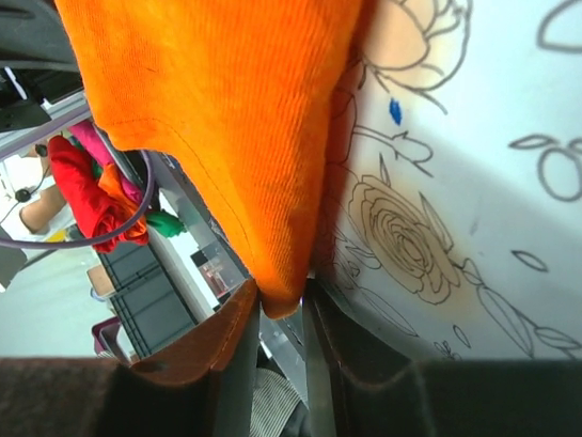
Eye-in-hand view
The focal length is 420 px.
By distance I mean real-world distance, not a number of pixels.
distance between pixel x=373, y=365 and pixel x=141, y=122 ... 11cm.
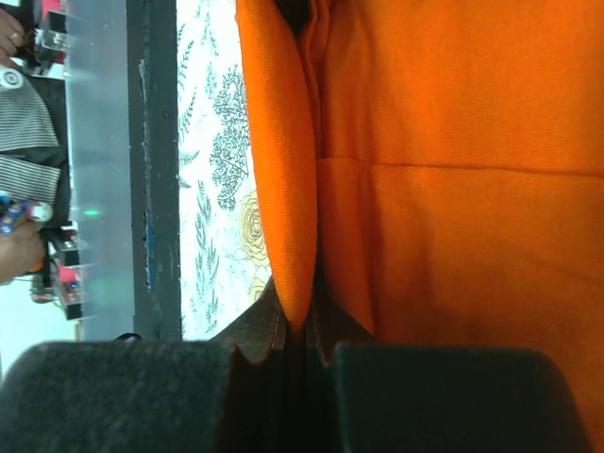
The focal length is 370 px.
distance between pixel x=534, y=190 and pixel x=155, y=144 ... 29cm.
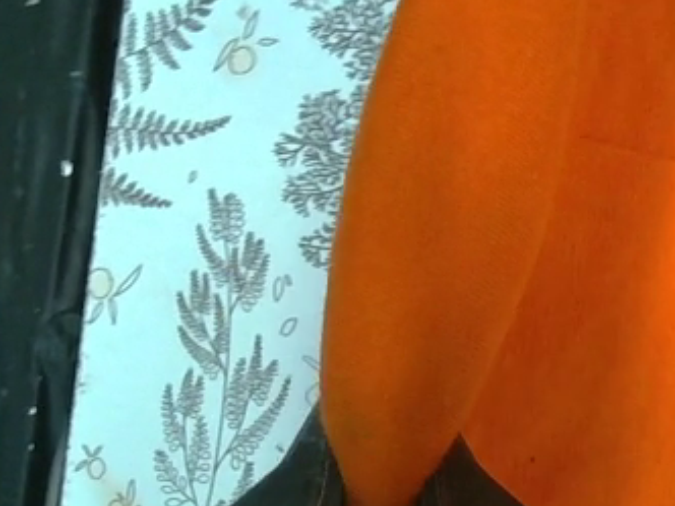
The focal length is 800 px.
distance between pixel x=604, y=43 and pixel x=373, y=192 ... 9cm.
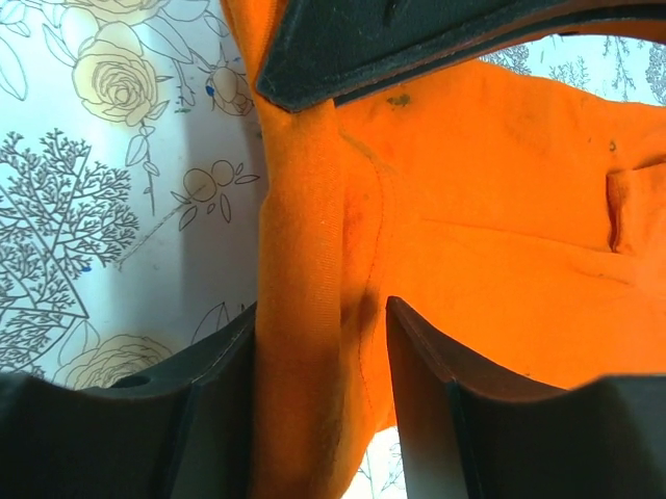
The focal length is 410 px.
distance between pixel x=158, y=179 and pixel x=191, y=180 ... 1cm.
